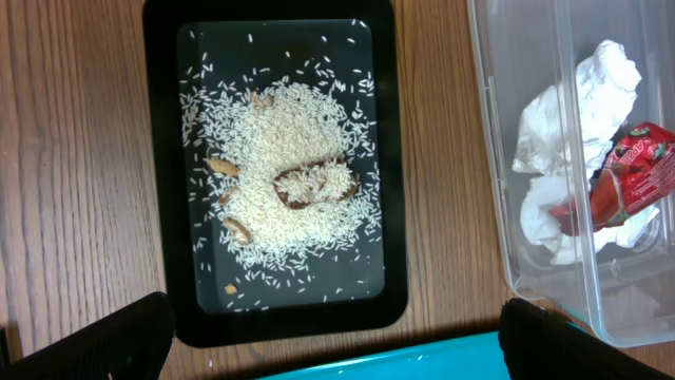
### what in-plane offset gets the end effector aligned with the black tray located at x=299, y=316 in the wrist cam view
That's 1.4 inches to the left and 6.3 inches down.

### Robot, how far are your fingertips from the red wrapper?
About 13.4 inches from the red wrapper.

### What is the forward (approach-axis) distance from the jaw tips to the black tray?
Approximately 6.1 inches.

